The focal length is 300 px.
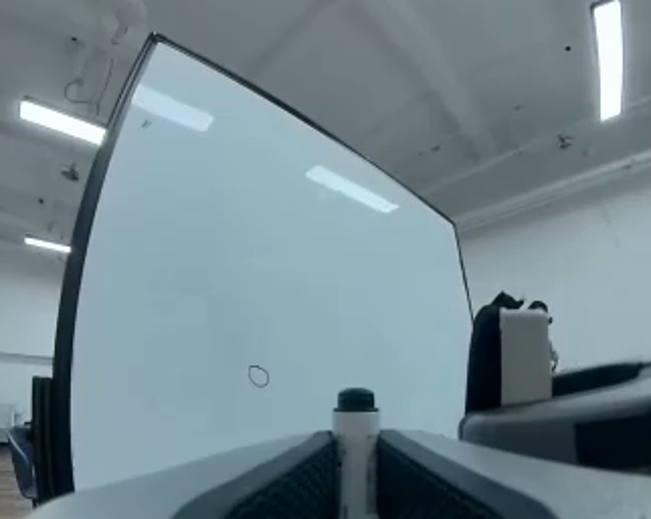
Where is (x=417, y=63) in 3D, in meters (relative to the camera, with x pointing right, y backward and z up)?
(0.808, -2.417, 1.776)

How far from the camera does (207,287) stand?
0.430 metres

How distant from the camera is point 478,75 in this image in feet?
8.036

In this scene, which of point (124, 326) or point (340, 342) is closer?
point (124, 326)

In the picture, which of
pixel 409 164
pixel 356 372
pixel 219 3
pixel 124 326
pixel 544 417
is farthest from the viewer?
pixel 409 164

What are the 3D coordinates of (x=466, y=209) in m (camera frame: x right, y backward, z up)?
(1.956, -3.989, 0.721)

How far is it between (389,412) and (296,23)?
2.732 meters

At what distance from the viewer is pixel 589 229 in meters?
2.977

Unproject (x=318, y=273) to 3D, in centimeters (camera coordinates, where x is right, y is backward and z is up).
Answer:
(-1.4, -60.5, -2.8)

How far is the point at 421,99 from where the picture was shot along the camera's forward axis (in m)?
2.751

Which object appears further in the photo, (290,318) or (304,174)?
(304,174)

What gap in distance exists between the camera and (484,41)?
214.7cm

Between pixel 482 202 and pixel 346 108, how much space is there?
7.497 feet

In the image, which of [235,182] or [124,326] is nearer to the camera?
[124,326]

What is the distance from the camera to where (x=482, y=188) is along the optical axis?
144.44 inches

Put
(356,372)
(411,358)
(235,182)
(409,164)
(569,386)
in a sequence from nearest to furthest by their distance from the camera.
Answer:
1. (569,386)
2. (235,182)
3. (356,372)
4. (411,358)
5. (409,164)

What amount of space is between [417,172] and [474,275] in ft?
5.234

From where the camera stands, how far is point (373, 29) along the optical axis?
7.087 ft

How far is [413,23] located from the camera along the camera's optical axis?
208.7 cm

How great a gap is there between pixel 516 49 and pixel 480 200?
2055 millimetres

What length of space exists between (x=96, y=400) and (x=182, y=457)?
0.439 feet

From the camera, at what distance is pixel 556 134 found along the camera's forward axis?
9.198 feet

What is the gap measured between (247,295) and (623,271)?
4.165 metres
